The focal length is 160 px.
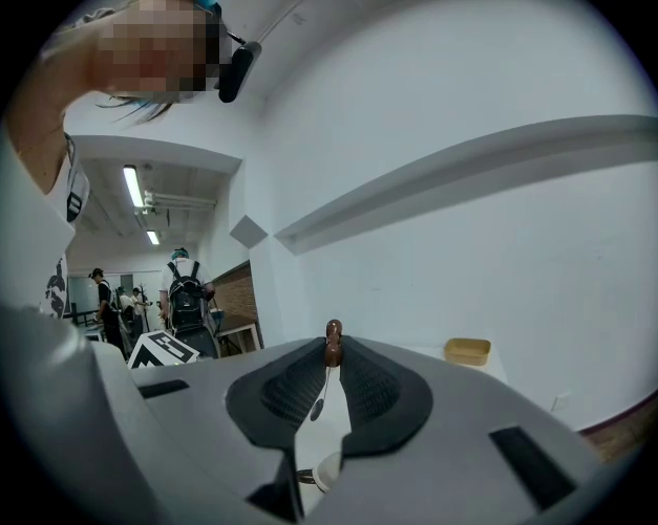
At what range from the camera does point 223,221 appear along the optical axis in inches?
90.62

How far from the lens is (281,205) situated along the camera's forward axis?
0.994 m

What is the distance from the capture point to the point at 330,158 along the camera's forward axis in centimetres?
71.3

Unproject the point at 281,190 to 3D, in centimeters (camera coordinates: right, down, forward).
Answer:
(-32.2, -48.8, 99.5)

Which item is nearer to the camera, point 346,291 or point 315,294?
point 346,291

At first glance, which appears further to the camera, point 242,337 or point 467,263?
point 242,337

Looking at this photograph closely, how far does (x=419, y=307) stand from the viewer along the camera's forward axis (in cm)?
62.0

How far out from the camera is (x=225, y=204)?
7.389ft

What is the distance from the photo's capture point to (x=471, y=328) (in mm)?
471

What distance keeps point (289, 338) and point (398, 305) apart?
0.752m

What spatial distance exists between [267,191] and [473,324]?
1456mm

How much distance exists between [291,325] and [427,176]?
1164 mm

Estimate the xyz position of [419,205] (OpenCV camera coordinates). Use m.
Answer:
(0.389, -0.244, 0.604)

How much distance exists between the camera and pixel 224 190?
92.67 inches

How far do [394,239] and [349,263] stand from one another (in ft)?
0.897

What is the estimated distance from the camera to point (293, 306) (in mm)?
1089

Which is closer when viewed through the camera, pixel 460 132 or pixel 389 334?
pixel 460 132
